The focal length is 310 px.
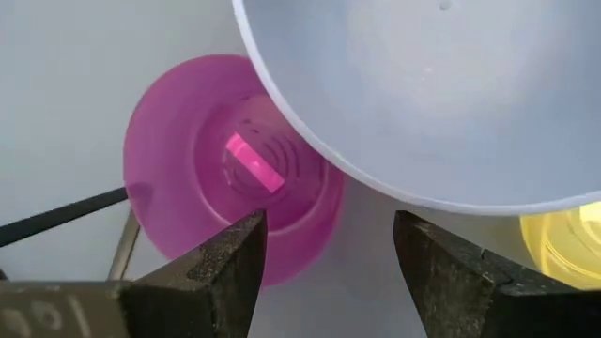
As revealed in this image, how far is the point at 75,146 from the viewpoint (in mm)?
217

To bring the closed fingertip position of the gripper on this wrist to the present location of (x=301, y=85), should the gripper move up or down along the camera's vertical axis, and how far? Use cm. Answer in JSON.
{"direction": "up", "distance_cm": 4.6}

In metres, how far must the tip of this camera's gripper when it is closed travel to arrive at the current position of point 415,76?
0.074

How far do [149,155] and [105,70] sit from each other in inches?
2.66

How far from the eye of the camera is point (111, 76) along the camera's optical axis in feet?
0.653

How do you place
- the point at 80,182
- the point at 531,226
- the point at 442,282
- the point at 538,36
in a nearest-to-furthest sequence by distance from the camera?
the point at 442,282
the point at 538,36
the point at 531,226
the point at 80,182

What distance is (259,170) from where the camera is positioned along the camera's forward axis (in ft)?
0.609

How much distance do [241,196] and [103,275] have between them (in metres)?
0.143

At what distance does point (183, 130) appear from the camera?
0.190 m

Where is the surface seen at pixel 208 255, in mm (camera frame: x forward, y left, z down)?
(71, 21, 20)

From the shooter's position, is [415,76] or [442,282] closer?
[442,282]

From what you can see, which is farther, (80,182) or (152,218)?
(80,182)

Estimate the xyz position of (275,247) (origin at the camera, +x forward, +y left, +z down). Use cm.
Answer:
(18.6, 1.5, 4.7)

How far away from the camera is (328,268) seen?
187 millimetres

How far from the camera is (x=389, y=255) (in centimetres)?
17.7

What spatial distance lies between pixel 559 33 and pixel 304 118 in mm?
107

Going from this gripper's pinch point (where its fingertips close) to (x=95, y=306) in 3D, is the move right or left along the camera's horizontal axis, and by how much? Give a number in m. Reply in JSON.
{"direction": "left", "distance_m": 0.034}

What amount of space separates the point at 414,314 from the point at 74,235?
253 millimetres

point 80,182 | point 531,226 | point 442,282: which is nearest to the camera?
point 442,282

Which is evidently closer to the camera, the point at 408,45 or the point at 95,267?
the point at 408,45

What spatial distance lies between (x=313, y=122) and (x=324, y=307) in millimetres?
146

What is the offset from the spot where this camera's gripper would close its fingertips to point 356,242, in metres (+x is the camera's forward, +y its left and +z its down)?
(0.071, -0.022, 0.024)

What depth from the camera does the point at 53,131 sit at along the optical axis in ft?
0.719

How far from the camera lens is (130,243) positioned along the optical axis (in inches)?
8.84

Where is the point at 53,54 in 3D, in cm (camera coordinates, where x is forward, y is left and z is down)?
(20.7, 16.9, -7.9)

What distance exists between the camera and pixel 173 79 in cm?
18.1

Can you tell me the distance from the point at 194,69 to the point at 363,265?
15.3 cm
